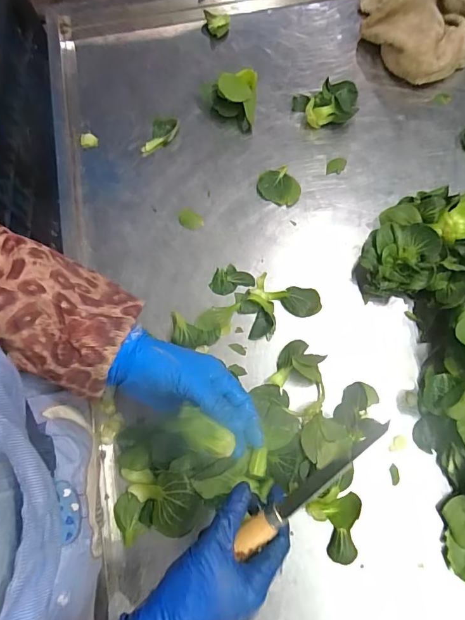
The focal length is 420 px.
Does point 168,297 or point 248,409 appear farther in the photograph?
point 168,297

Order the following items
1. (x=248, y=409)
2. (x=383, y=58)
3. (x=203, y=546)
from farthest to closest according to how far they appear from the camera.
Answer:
(x=383, y=58) → (x=248, y=409) → (x=203, y=546)

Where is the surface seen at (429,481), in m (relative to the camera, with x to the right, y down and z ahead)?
(0.211, 0.183, 0.443)

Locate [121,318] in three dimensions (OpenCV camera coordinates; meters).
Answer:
(-0.088, 0.006, 0.340)

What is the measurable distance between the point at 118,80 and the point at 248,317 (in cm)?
40.5

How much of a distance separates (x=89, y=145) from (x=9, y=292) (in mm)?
336

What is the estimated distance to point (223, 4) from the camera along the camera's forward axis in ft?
2.101

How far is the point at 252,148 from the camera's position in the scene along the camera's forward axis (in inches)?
22.27

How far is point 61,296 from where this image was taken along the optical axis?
0.330m

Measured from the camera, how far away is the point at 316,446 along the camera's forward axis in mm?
432

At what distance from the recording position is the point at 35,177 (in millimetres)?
682

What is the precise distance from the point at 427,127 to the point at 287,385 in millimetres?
404

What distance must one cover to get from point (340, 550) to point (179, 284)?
13.23 inches

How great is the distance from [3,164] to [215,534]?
0.555m

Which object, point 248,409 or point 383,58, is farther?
point 383,58

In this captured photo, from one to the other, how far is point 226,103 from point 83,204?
234 millimetres

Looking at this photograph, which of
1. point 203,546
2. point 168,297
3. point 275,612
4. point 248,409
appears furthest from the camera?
point 168,297

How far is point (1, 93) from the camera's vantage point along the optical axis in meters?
0.589

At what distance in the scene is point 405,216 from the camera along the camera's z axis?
19.52 inches

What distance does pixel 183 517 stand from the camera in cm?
41.0

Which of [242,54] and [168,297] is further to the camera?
[242,54]

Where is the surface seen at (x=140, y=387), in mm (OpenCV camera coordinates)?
(-74, 63, 347)

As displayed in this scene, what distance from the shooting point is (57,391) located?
1.283ft
